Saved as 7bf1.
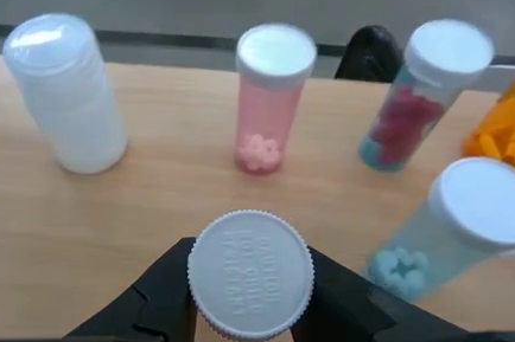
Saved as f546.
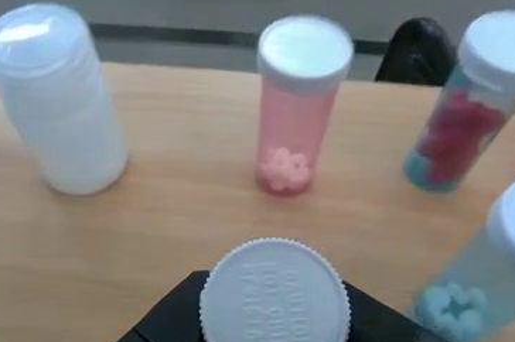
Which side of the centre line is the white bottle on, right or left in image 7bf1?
Left.
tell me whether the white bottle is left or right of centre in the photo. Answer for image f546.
Left.
